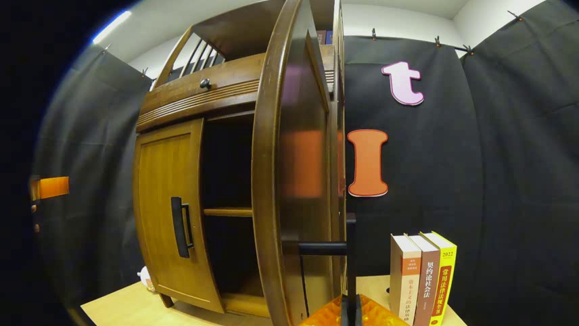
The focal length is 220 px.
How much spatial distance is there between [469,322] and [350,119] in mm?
1394

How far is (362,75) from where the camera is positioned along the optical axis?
971 mm

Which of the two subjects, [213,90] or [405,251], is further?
[213,90]

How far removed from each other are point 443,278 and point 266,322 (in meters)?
0.528

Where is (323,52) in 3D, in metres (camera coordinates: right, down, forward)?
(0.054, -0.276, 0.415)

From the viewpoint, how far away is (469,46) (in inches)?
32.61

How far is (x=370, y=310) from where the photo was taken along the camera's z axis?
0.288 feet

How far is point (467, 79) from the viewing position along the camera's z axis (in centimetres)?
85.1

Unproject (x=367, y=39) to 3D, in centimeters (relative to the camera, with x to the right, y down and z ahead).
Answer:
(37.8, -84.3, 102.3)

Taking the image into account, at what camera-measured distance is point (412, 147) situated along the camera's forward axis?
2.804 ft

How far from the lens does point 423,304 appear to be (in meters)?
0.330

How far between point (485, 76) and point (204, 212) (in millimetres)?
1390

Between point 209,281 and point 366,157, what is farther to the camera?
point 366,157

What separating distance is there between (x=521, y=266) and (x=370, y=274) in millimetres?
713

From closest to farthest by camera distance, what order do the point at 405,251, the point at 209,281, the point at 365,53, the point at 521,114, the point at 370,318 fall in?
the point at 370,318 < the point at 405,251 < the point at 209,281 < the point at 521,114 < the point at 365,53

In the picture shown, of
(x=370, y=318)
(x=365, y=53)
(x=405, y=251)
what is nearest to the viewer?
(x=370, y=318)

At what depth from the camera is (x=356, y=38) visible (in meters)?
1.037

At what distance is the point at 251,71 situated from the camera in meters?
0.452

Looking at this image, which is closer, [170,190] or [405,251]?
[405,251]

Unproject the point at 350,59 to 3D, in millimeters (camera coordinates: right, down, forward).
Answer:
(274, -635, 1007)

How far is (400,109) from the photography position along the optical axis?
89.7 cm

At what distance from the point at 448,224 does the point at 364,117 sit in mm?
696

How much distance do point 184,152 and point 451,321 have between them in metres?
0.869
